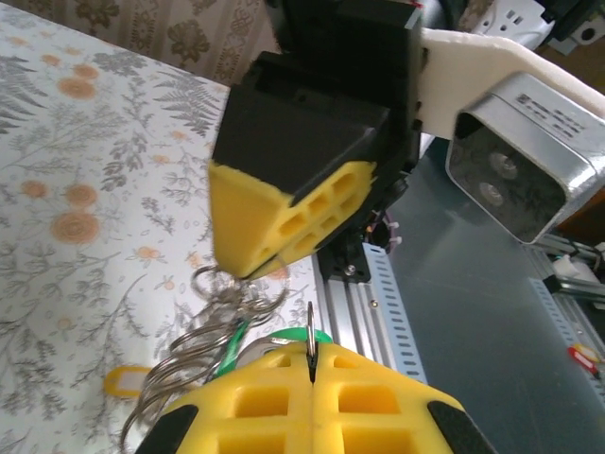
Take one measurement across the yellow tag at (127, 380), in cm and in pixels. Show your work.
True span ≈ 2.3 cm
Edge pixels: (127, 366), (127, 397)
Span in pixels = 397 − 366 = 31 px
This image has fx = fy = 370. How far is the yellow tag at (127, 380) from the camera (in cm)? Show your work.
Depth = focal length × true span / span in pixels = 370 × 2.3 / 31 = 27.5 cm
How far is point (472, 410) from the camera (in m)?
0.429
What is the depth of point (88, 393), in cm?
26.9
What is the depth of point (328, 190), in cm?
12.9
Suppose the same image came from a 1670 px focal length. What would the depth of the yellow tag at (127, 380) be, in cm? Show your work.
Depth = focal length × true span / span in pixels = 1670 × 2.3 / 31 = 123.9 cm
